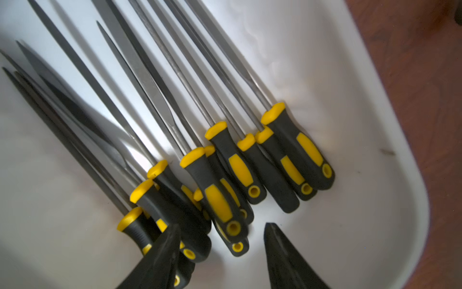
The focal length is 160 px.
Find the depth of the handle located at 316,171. The handle located at 316,171 sits about 108mm away.
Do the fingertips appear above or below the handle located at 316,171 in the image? In the image, the fingertips are below the handle located at 316,171.
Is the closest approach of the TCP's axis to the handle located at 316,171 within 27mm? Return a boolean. False
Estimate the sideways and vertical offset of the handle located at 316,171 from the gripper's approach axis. You'd move 60mm right and 24mm up.
